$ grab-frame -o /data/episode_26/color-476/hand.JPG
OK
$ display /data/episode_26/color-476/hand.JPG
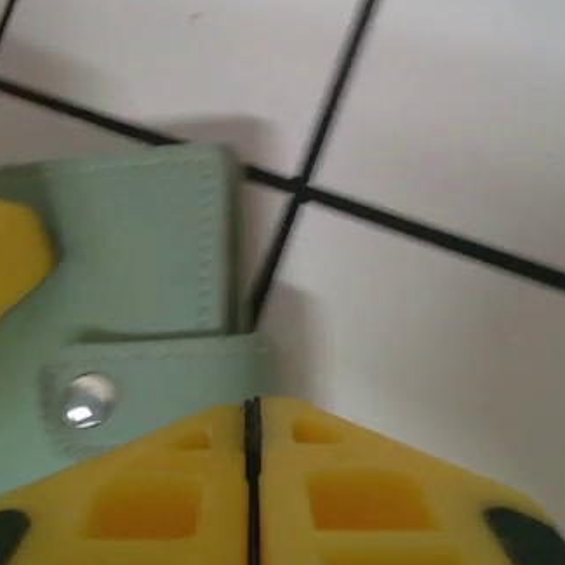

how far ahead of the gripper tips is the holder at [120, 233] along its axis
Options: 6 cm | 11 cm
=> 6 cm
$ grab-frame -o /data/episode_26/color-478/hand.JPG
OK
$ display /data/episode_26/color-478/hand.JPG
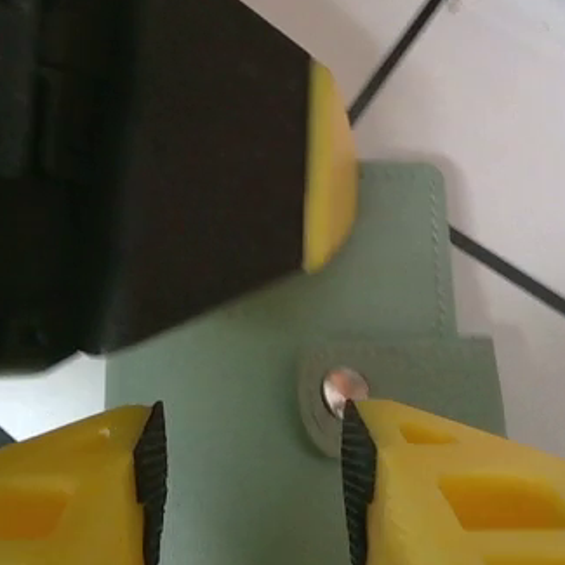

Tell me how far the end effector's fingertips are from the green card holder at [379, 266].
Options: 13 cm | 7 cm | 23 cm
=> 7 cm
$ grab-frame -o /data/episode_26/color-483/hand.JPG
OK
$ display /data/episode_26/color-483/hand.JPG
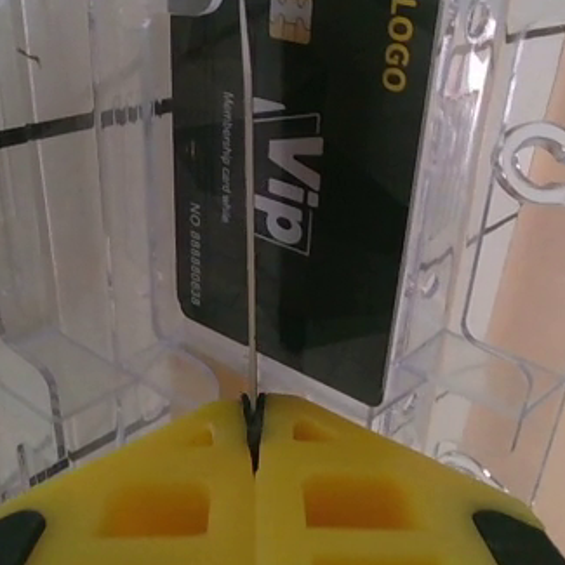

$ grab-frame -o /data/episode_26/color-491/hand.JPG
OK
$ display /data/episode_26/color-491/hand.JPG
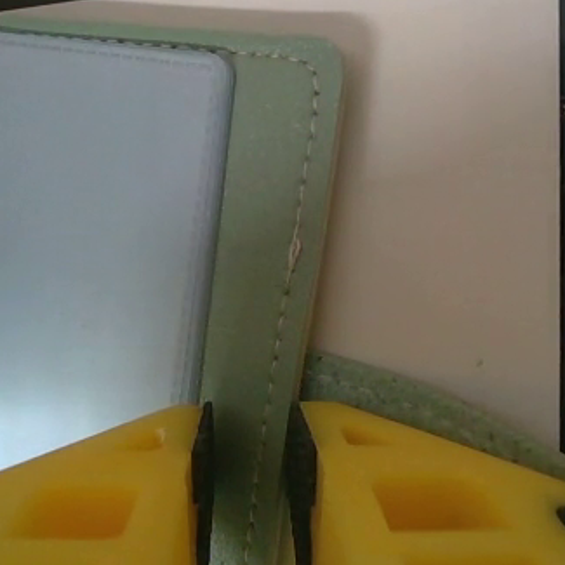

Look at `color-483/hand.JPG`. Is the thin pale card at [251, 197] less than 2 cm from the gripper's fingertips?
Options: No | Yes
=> No
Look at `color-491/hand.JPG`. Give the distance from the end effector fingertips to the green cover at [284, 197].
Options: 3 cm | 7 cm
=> 3 cm
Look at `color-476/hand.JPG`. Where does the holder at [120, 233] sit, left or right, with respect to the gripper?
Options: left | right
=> left
